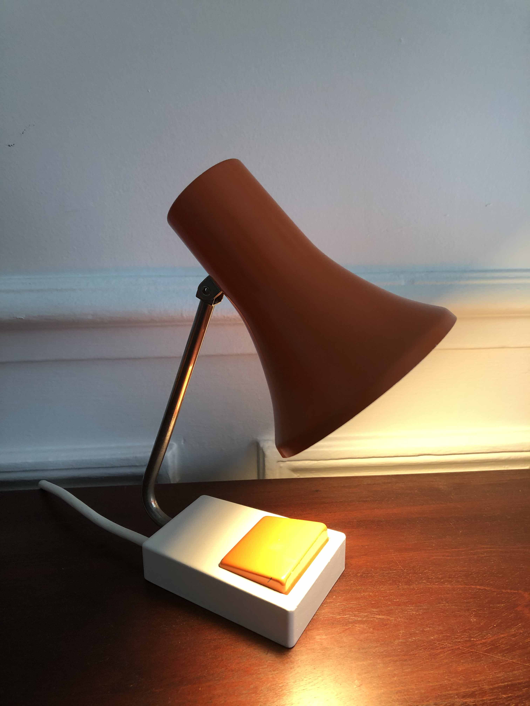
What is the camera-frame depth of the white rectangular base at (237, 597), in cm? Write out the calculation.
Edges: (166, 524), (324, 599)
True size parallel to the image plane ~ 12.3 cm
Size in pixels = sqrt((324 - 166)**2 + (599 - 524)**2) = 175 px
Focal length ~ 570 px
Depth = focal length * true size / size in pixels = 570 * 12.3 / 175 = 40.1 cm
